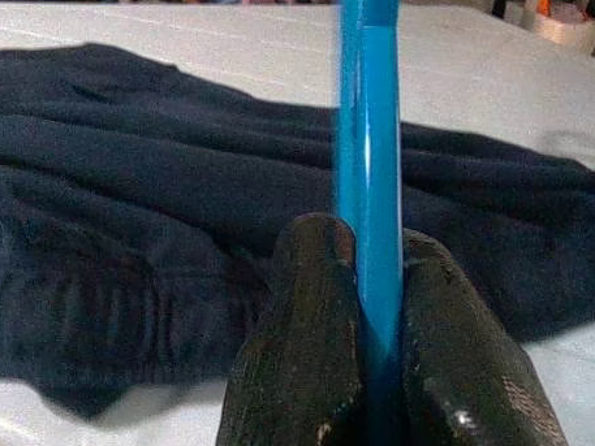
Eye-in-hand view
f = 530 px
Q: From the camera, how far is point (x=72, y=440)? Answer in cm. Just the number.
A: 17.8
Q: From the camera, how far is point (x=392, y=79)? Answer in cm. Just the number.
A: 9.2
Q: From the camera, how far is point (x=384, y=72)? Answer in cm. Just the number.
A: 9.2
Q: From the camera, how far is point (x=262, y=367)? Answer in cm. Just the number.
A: 6.3
